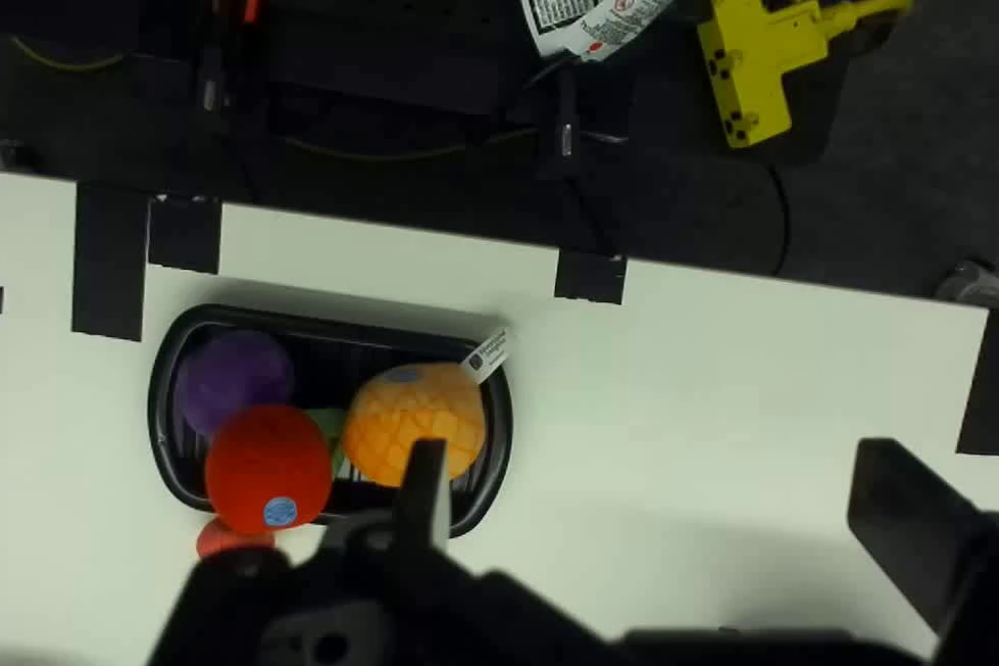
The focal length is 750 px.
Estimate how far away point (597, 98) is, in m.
0.510
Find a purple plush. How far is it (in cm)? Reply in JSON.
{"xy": [237, 374], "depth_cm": 49.1}
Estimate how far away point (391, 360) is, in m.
0.537
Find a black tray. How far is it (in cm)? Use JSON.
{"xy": [341, 353], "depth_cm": 53.7}
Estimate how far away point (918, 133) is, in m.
1.297
